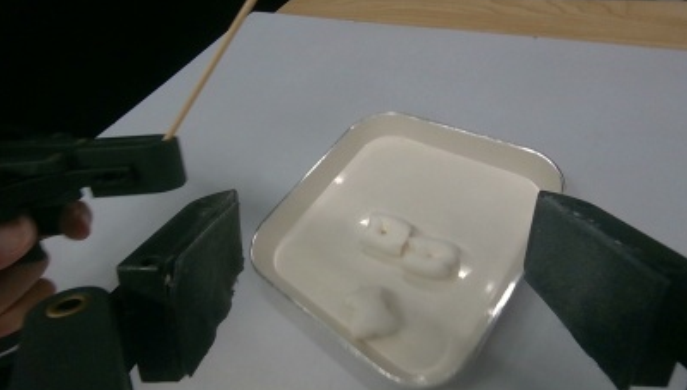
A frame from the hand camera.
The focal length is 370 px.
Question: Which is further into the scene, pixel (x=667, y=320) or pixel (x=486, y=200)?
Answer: Pixel (x=486, y=200)

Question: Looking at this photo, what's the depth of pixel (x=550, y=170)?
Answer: 21 cm

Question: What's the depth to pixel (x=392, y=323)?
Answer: 19 cm

